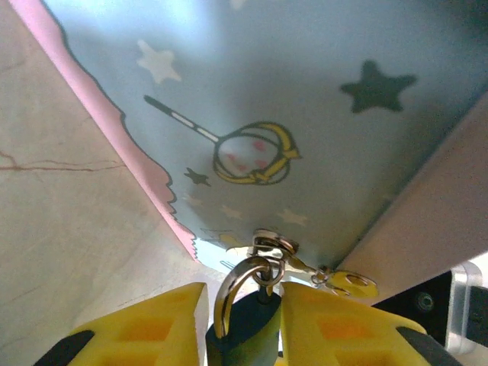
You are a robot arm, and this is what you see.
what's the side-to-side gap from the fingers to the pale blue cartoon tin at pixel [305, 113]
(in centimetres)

right by 0.8

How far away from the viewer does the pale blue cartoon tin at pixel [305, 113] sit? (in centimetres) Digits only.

4.0

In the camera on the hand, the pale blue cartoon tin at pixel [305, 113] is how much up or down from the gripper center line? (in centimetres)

up by 6.3

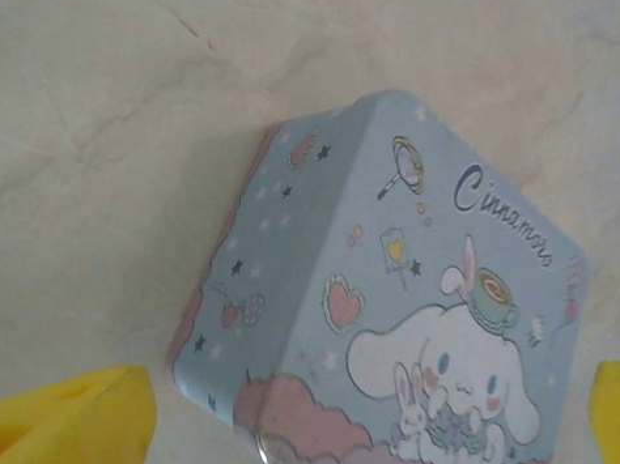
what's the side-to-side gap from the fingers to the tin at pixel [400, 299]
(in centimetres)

right by 1.1

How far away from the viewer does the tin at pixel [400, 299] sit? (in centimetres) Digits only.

17.9

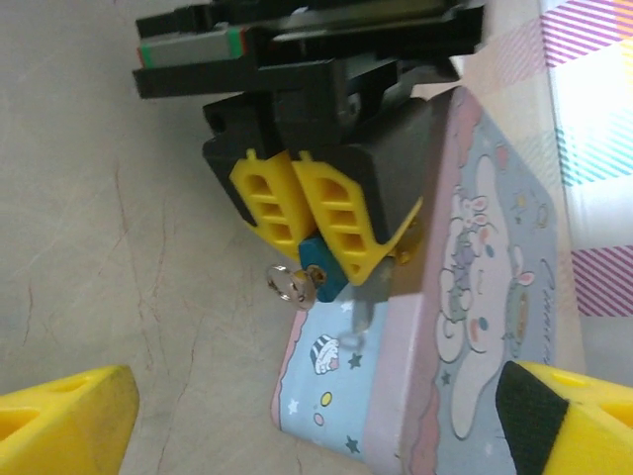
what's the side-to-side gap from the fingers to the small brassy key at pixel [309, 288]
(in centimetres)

left by 0.3

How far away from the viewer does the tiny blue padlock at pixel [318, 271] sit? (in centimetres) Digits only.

14.0

